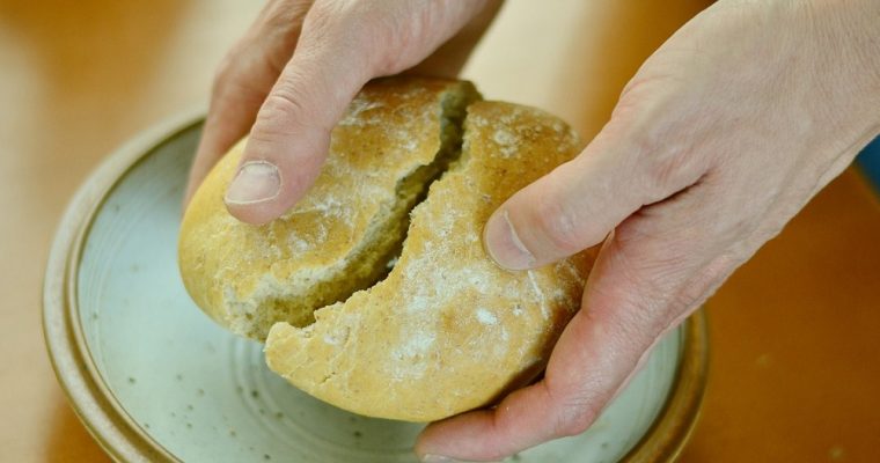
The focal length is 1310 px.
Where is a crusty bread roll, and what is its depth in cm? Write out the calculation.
Location: (437, 266)
Edges: (214, 318), (579, 145)
Size in the image = √((579 − 214)² + (318 − 145)²) = 404 px
True size ≈ 11.8 cm
Depth = focal length × true size / size in the image = 1310 × 11.8 / 404 = 38.3 cm
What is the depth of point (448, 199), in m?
0.384
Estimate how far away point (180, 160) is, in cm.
47.4
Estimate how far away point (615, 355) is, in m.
0.381
